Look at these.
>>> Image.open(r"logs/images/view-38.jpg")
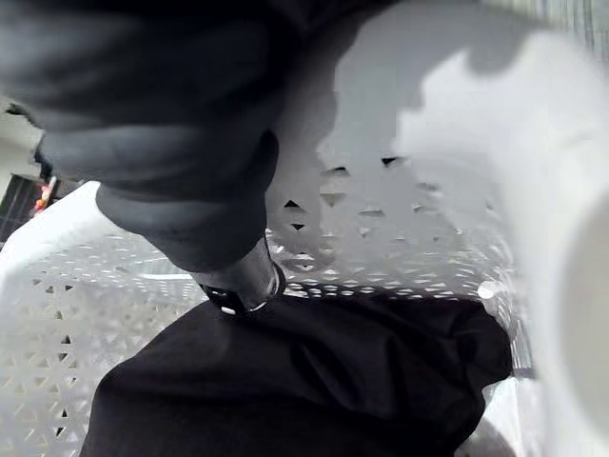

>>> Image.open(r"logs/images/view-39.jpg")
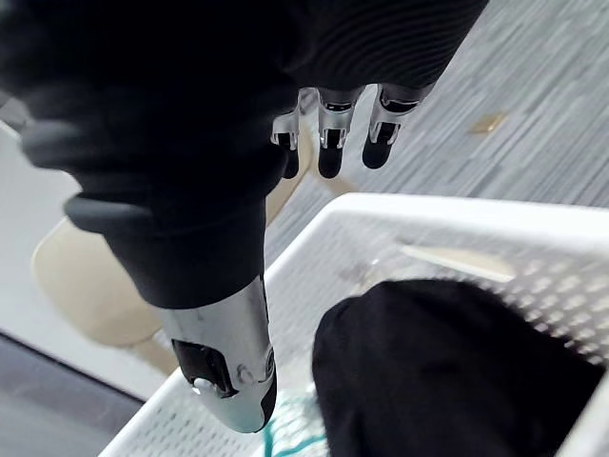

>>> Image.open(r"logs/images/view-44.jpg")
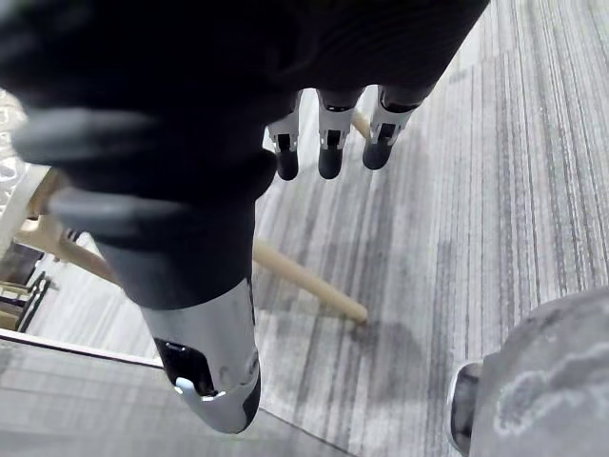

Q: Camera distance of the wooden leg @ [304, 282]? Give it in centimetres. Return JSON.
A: {"answer_cm": 38.6}
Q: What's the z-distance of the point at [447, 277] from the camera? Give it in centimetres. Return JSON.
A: {"answer_cm": 39.4}
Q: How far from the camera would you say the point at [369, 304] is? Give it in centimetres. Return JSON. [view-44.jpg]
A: {"answer_cm": 45.5}
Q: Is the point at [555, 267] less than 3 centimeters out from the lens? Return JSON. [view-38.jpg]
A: {"answer": false}
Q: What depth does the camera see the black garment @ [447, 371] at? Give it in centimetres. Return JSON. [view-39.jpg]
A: {"answer_cm": 20.2}
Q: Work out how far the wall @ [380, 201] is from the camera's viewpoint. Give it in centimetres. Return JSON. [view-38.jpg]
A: {"answer_cm": 9.0}
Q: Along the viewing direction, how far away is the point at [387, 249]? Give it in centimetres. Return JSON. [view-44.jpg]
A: {"answer_cm": 47.8}
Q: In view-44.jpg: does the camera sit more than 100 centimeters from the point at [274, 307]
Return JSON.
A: {"answer": false}
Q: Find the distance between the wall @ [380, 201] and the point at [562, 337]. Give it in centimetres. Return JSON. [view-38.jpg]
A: {"answer_cm": 5.5}
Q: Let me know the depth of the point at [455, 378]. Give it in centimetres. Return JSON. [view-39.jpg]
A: {"answer_cm": 19.8}
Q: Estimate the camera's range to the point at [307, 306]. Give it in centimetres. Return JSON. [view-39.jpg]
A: {"answer_cm": 32.4}
